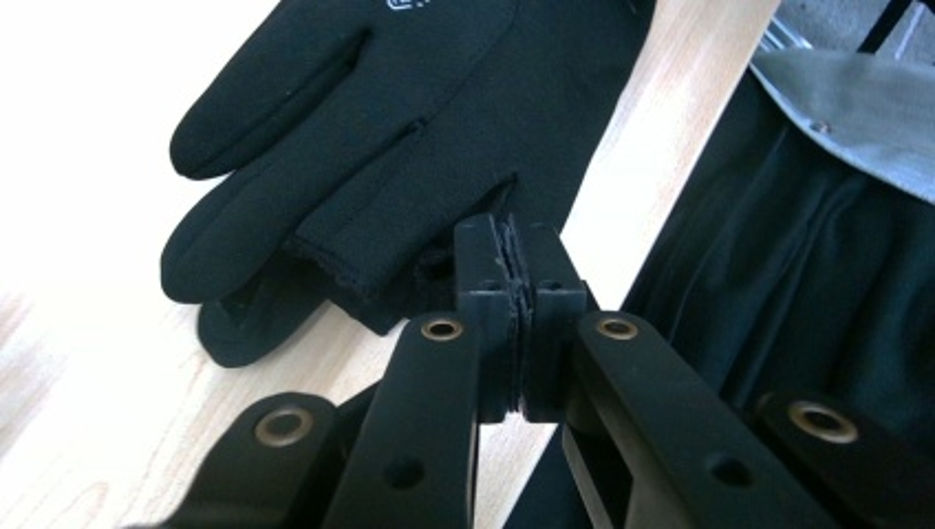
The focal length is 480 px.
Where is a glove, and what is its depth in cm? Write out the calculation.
Position in the image: (393, 115)
Edges: (175, 164), (585, 164)
Apparent size = 585 - 175 = 410 px
Real size ~ 14.9 cm
Depth = focal length * real size / apparent size = 480 * 14.9 / 410 = 17.4 cm
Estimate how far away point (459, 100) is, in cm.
17.2
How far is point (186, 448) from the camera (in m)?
0.15
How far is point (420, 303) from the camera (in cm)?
16.3
